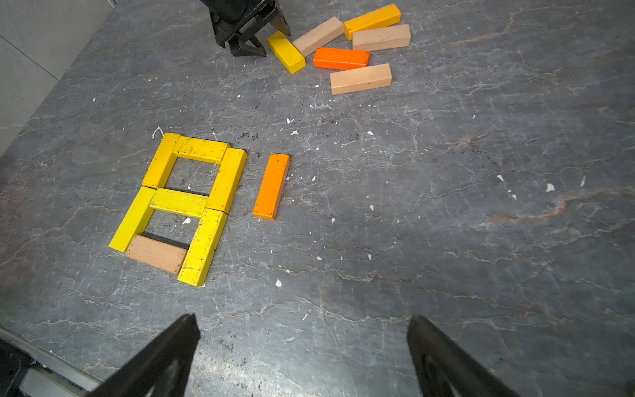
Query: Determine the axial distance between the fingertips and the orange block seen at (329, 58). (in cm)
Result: 36.1 cm
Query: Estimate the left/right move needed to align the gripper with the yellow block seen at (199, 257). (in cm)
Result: 13.5 cm to the left
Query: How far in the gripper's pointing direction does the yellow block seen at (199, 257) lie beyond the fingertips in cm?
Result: 15.5 cm
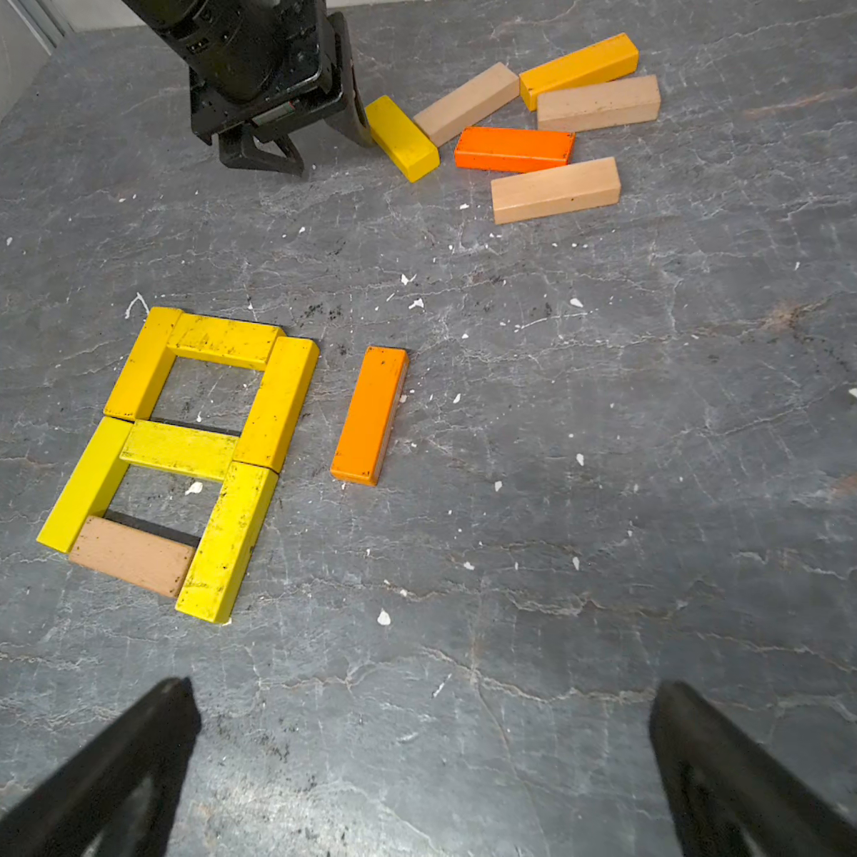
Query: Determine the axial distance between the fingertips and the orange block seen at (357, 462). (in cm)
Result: 19.4 cm
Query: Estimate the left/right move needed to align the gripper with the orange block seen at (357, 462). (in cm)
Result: 4.7 cm to the left
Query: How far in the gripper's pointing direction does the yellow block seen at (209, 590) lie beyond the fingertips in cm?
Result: 15.1 cm
